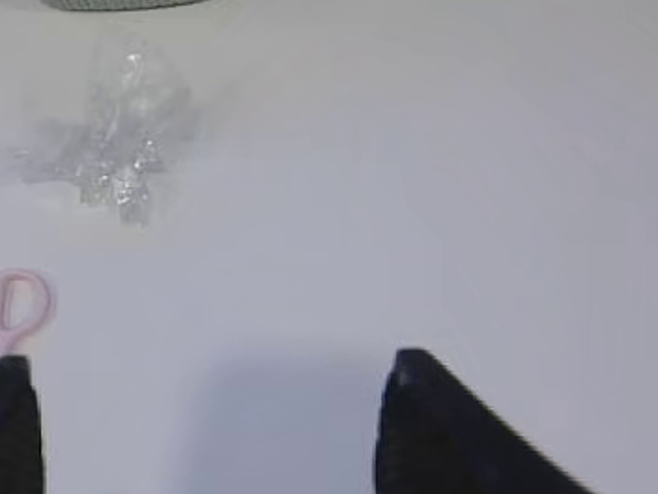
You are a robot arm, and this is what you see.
### how much do we shift the wrist sideways to center the fingers on the plastic sheet located at [103, 143]
A. 47 mm to the left B. 47 mm to the right
A

